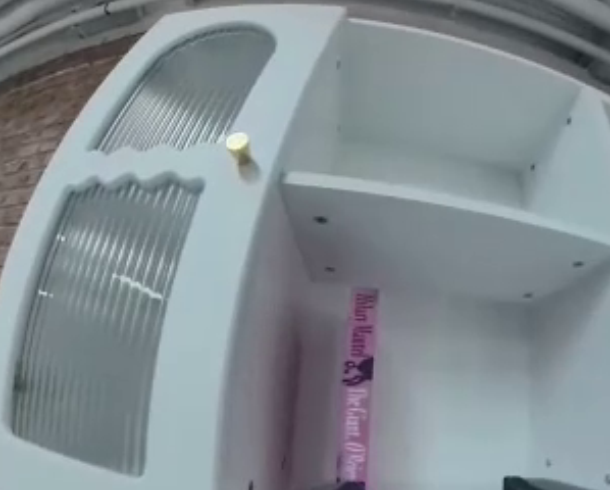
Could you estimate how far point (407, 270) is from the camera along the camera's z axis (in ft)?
1.338

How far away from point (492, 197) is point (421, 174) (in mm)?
148

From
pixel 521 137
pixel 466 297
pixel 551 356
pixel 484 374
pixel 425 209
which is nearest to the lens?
pixel 425 209

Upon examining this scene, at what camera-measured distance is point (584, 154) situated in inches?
13.70

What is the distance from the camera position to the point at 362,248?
380 millimetres

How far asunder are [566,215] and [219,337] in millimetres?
488

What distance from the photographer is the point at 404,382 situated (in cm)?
40.7

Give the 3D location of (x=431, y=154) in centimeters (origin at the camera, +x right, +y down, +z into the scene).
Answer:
(23.7, -19.4, 60.3)

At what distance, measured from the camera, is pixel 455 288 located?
0.427m

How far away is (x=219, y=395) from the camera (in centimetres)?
20.7

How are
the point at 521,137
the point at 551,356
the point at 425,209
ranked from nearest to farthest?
the point at 425,209, the point at 551,356, the point at 521,137

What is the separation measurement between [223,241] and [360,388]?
179mm

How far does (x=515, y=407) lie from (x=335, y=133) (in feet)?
1.811

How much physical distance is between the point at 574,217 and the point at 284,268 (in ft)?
1.346

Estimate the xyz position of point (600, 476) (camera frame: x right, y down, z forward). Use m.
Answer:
(0.309, 0.245, 0.162)

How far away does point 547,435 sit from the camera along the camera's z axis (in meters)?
0.282

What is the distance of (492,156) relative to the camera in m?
0.559

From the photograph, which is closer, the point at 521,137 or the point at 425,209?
the point at 425,209

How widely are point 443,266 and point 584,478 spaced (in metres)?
0.338

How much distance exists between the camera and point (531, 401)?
34.8 cm

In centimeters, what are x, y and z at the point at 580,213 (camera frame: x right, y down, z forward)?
(37.5, -7.5, 33.4)

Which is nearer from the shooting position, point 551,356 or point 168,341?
point 168,341

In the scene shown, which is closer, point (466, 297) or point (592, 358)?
point (592, 358)
